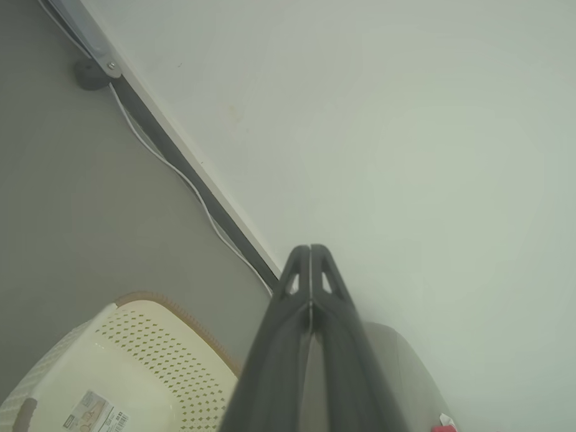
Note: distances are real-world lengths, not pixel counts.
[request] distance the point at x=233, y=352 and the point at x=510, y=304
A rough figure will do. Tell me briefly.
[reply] 75 cm or so.
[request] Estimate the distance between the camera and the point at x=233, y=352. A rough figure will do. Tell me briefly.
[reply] I'd estimate 72 cm.
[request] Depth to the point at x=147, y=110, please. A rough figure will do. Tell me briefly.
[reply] 72 cm.
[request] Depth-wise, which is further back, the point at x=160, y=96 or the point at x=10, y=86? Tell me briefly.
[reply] I think the point at x=160, y=96.
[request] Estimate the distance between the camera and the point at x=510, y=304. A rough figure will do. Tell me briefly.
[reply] 77 cm from the camera.
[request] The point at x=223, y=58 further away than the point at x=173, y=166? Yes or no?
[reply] no
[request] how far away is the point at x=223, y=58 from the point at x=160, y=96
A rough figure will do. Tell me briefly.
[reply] About 18 cm.
